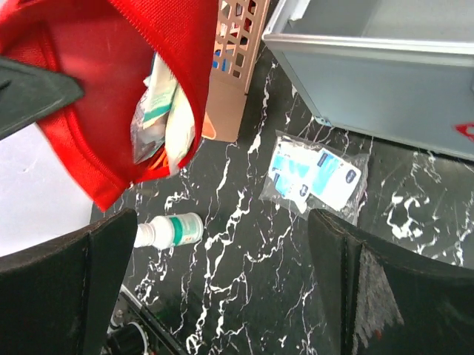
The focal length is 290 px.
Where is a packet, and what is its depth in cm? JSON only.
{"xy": [309, 175], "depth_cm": 32.1}
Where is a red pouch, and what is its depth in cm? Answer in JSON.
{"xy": [102, 42], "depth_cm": 16.8}
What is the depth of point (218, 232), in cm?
41.5
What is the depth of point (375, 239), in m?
0.097
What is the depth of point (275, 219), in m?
0.357
